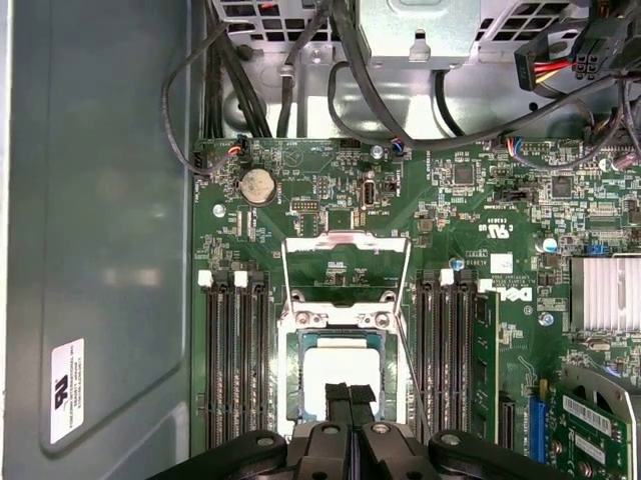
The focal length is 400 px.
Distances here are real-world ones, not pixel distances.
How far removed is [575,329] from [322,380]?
152mm

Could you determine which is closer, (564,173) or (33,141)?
(33,141)

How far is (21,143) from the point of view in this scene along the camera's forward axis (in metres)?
0.11

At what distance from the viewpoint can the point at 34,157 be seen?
0.370ft

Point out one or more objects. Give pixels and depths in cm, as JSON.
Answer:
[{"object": "cpu cover", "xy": [346, 238], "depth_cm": 23.4}]

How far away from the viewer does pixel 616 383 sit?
0.17 metres

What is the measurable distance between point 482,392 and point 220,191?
0.621ft

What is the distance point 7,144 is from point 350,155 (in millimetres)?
170

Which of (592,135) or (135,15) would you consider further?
(592,135)

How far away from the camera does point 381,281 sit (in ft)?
0.78

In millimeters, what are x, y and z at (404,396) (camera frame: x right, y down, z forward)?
(49, 90, 233)

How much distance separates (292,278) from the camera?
23.8 centimetres

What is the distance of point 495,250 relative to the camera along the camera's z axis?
235mm

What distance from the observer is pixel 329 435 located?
0.11m

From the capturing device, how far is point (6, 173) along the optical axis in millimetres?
102

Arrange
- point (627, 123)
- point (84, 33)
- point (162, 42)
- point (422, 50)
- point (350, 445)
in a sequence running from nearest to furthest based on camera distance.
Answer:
point (350, 445) → point (84, 33) → point (422, 50) → point (162, 42) → point (627, 123)

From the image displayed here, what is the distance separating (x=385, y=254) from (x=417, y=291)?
2.9 centimetres

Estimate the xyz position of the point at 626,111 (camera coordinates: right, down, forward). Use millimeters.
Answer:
(173, -76, 222)
